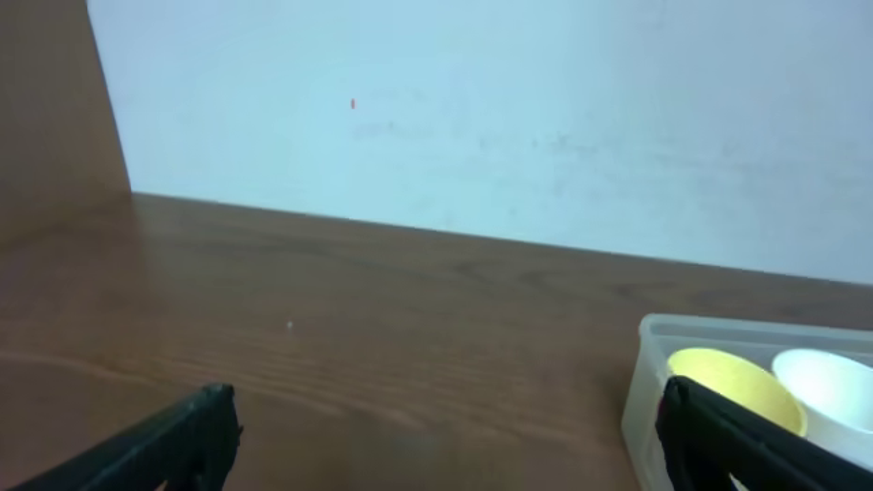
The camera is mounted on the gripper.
Q: the container at (756, 341) less than 10 cm from the end effector fingertips
Return a boolean.
A: false
